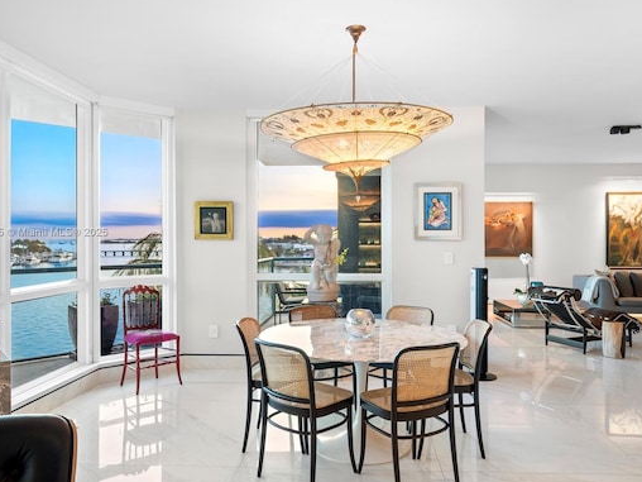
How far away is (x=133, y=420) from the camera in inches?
151

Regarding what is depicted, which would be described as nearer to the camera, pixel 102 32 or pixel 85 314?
pixel 102 32

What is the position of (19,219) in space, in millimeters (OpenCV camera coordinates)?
(-2300, -166, 4008)

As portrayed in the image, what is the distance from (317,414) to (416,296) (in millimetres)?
2636

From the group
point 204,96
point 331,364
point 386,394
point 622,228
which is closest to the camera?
point 386,394

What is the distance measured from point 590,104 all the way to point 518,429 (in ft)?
10.6

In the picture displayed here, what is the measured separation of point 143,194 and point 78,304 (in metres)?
1.21

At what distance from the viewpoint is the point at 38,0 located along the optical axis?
2.88 m

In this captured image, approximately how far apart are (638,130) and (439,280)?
3.44 m

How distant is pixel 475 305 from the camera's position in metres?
4.66

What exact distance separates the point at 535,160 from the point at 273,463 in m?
7.19

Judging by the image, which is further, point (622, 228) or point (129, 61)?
point (622, 228)

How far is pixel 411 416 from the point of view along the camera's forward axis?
2.60 meters

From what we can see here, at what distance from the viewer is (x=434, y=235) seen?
5.08 metres

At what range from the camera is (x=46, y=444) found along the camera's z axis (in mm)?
1600

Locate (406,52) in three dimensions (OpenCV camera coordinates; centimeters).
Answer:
(60, -132, 349)

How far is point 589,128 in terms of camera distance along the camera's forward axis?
19.5 ft

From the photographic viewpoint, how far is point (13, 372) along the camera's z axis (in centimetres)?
402

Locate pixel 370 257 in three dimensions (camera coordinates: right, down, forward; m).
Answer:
(0.53, 0.17, 5.32)

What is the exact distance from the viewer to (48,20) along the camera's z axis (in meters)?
3.15

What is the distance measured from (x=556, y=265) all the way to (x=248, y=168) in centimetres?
622

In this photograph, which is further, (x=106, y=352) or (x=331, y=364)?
(x=106, y=352)

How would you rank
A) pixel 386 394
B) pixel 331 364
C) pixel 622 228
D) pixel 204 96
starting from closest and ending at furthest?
pixel 386 394 < pixel 331 364 < pixel 204 96 < pixel 622 228
